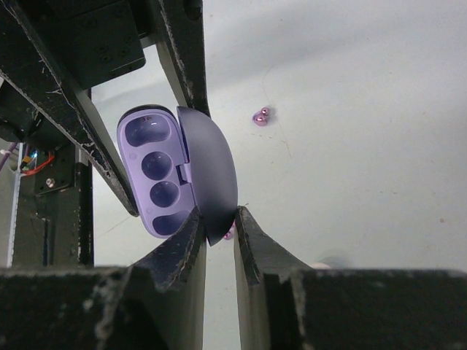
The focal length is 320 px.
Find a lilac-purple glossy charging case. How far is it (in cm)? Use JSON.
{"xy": [177, 157], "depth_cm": 13.6}
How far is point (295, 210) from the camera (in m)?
0.407
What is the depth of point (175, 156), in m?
0.136
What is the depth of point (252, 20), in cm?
54.5
